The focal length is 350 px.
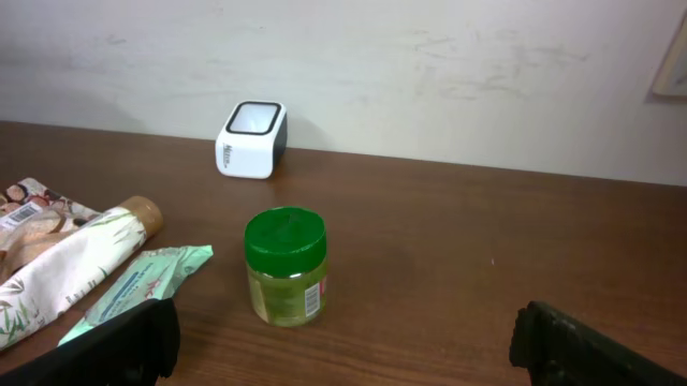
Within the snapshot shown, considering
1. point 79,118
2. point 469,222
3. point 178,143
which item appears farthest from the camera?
point 79,118

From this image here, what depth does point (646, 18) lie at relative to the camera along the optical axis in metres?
0.464

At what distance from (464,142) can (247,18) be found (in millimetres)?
413

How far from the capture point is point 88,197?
1.581ft

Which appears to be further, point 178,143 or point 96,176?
point 178,143

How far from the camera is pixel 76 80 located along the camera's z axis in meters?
0.678

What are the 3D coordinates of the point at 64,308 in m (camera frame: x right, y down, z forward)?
(-0.242, 0.102, 0.303)

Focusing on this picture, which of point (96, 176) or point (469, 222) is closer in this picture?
point (469, 222)

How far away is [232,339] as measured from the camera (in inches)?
11.35

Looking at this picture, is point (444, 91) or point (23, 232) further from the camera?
point (444, 91)

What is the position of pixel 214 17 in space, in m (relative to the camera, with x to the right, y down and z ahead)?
(-0.209, -0.289, 0.574)

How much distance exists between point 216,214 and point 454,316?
30.9 centimetres

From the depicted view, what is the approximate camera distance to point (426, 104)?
0.574 meters

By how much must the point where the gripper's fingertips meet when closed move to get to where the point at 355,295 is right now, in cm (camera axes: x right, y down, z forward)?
(1.5, 6.5, 24.0)

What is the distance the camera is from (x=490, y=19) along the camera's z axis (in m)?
0.499

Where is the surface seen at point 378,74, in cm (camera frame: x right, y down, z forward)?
(6.2, -19.1, 56.6)

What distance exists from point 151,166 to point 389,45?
0.431 meters

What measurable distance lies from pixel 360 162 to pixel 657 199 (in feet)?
1.487

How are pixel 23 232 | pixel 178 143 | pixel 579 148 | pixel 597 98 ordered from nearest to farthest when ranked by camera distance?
pixel 23 232, pixel 597 98, pixel 579 148, pixel 178 143

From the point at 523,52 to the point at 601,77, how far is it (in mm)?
120

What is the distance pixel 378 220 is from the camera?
17.71 inches

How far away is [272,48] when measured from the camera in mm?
579

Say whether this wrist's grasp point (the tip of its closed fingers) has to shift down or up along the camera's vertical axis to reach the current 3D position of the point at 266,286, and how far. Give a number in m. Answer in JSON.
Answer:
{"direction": "down", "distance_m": 0.040}

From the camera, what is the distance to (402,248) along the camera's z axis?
1.309 ft

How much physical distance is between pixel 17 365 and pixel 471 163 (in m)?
0.613

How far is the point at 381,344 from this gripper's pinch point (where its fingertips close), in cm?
21.6

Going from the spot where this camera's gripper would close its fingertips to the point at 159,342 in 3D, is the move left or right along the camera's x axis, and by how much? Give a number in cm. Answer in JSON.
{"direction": "left", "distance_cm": 4.7}
